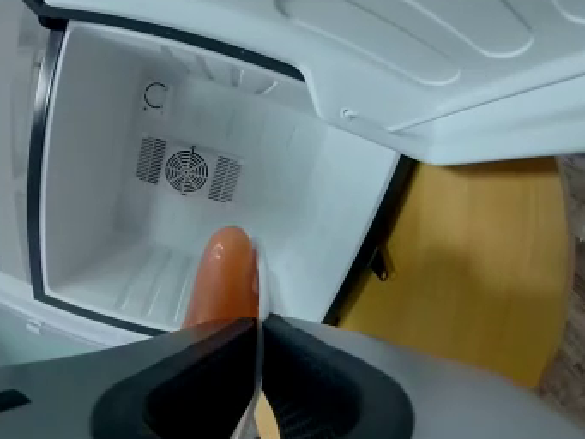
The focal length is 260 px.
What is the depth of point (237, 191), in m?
0.497
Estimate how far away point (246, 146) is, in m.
0.473
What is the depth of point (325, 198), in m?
0.431
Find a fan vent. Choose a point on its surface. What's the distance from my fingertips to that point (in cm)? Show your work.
Where the fingertips would meet: at (248, 312), depth ≈ 10.7 cm
Fan vent: at (187, 170), depth ≈ 47.1 cm
Ahead = object depth - fingertip depth = 47.1 - 10.7 = 36.4 cm
Right of the fingertips ≈ -13.7 cm
Down from the fingertips ≈ -9.2 cm
Straight-line distance = sqrt(ahead^2 + right^2 + down^2) = sqrt(36.4^2 + (-13.7)^2 + (-9.2)^2) = 40.0 cm
